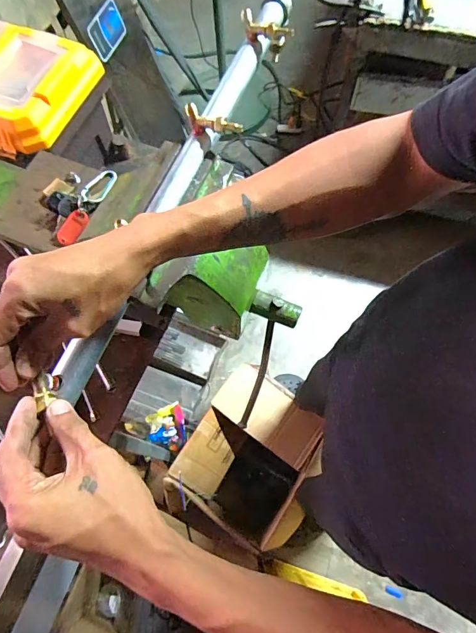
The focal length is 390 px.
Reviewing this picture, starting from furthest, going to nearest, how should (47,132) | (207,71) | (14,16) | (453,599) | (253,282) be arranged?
(207,71) > (14,16) > (47,132) > (253,282) > (453,599)

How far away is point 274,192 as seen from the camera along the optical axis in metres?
0.299

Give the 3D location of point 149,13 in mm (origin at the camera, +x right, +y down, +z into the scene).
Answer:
(-259, -884, 1128)

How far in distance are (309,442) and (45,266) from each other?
87.2cm

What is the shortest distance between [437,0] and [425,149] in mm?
885

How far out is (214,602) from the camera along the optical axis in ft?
0.754

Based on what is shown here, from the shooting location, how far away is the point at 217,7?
6.597 ft

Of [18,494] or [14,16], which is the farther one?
[14,16]

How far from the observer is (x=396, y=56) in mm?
943

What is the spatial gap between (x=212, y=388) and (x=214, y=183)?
96.7 cm

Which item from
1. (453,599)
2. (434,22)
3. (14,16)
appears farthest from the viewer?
(14,16)

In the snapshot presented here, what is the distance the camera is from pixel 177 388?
1.185 metres

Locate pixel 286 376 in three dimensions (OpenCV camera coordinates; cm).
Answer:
(16.3, 20.5, 131.1)

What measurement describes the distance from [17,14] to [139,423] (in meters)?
1.145

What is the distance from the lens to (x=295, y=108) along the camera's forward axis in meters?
1.585

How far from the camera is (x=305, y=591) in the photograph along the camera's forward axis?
9.95 inches

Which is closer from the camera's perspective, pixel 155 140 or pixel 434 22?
pixel 434 22

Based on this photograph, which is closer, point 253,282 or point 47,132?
point 253,282

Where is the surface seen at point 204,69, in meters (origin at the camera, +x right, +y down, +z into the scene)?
(-0.152, -1.116, 1.751)

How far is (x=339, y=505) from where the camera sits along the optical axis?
534mm

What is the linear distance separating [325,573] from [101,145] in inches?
48.62

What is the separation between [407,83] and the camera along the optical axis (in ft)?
3.196

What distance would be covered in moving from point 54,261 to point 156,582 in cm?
22.3
